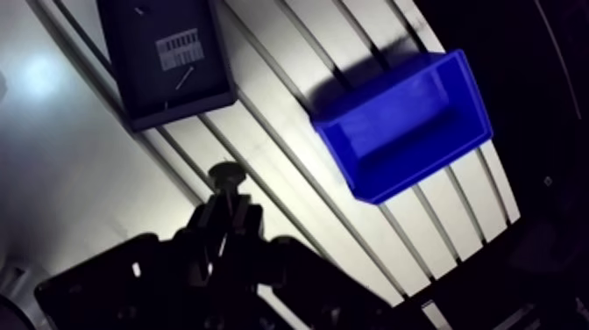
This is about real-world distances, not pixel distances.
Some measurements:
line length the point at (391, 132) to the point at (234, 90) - 0.19 m
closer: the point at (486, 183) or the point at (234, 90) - the point at (234, 90)
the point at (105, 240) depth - 0.42 m
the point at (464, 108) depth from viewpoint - 0.33 m
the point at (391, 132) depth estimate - 0.38 m
